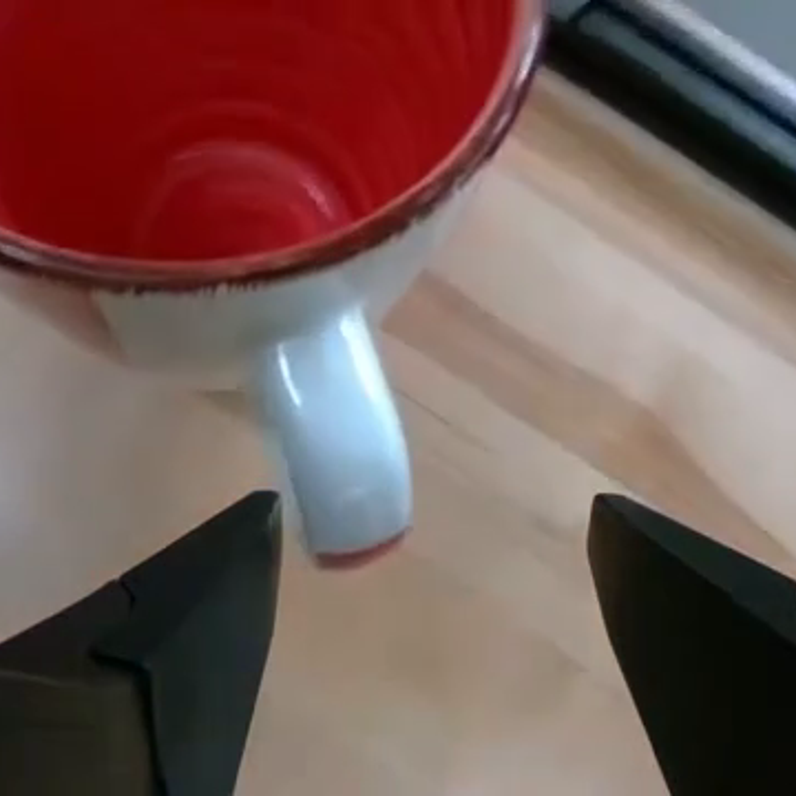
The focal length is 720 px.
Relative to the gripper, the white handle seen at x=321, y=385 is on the left.
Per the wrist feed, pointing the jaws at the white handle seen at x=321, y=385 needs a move up.
